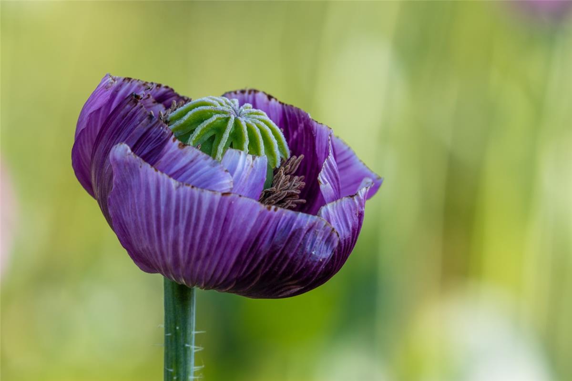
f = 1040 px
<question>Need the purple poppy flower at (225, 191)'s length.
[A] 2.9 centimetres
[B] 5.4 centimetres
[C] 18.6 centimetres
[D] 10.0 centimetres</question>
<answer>[B]</answer>
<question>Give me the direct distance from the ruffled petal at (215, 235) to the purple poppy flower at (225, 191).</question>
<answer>0.9 centimetres.</answer>
